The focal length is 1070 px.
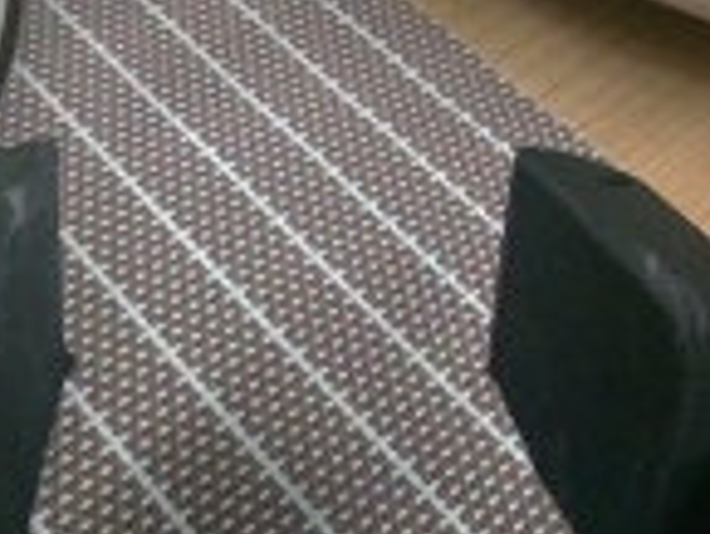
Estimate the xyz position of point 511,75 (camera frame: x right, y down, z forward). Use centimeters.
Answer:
(2.5, -3.1, 17.7)

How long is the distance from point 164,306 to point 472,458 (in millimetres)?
42

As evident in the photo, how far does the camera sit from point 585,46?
18.6 cm

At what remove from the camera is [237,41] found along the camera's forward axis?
0.17m

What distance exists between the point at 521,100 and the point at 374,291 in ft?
0.16

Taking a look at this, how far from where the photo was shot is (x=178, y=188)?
0.483ft

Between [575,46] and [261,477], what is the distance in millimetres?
99

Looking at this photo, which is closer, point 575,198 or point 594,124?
point 575,198

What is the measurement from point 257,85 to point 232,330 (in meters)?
0.04

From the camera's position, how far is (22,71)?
0.15 metres

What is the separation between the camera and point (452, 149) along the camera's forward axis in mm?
164

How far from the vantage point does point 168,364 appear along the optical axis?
0.13 meters

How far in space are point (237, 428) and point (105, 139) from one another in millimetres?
48

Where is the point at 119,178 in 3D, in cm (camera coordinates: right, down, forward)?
(-3.3, -1.2, 14.6)

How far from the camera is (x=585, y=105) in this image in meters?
0.18

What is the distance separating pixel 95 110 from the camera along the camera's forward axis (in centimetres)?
15.3

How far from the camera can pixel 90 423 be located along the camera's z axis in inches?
4.86

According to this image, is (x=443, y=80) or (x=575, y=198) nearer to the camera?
(x=575, y=198)

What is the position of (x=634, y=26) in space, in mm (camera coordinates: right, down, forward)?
(48, -42, 193)

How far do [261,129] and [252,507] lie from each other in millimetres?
59
